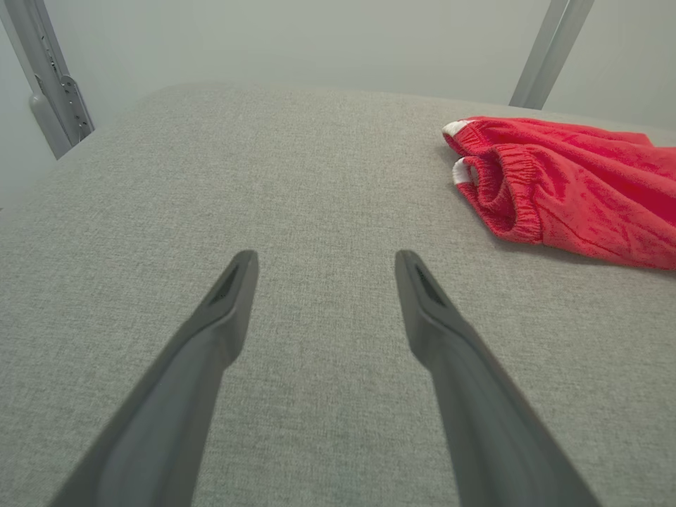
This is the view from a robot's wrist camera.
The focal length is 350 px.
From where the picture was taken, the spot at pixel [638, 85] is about 68 cm away.
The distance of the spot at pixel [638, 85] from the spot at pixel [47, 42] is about 120 cm.
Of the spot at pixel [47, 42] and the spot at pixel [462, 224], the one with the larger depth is the spot at pixel [47, 42].
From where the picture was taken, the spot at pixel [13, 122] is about 55 cm away.
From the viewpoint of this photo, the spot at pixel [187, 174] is 26 cm away.
